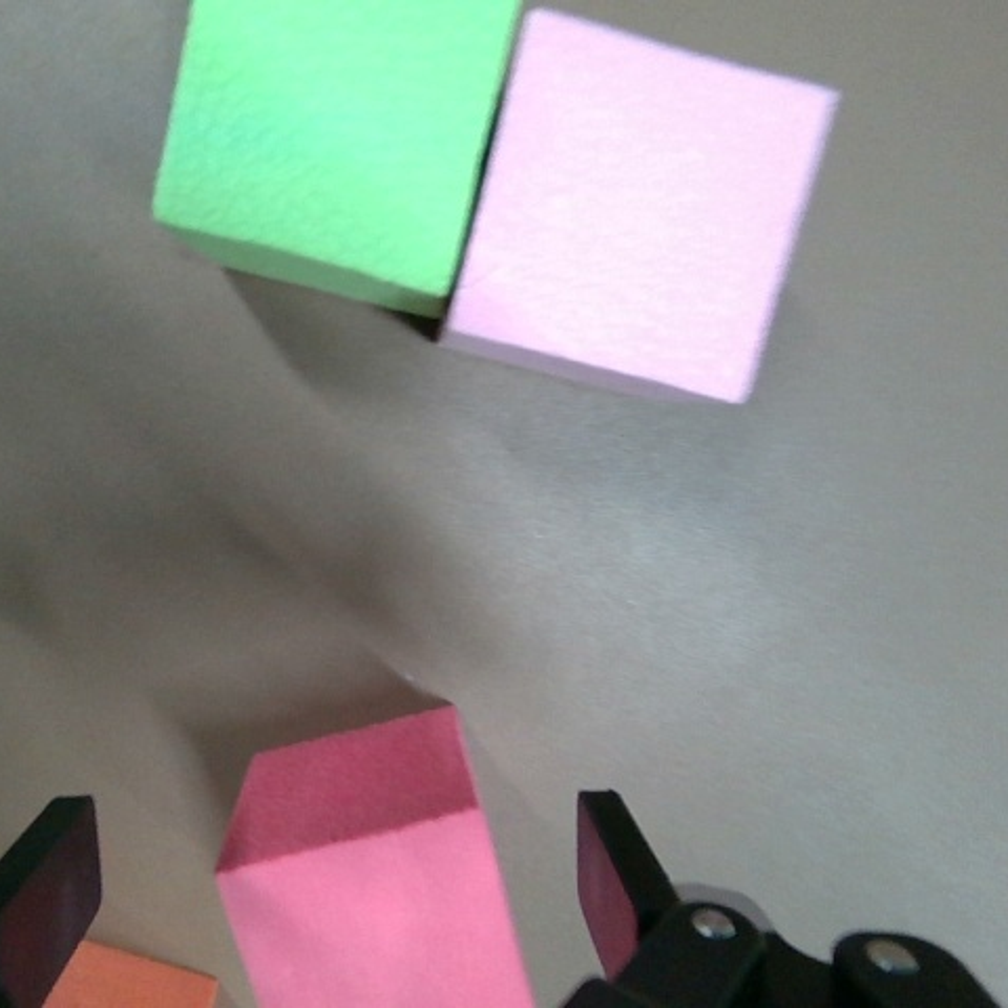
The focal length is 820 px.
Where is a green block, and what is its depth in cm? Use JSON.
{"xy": [330, 120], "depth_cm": 15.2}
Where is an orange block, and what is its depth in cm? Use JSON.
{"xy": [101, 977], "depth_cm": 22.7}
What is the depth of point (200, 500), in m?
0.220
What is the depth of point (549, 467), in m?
0.219
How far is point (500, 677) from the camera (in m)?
0.228
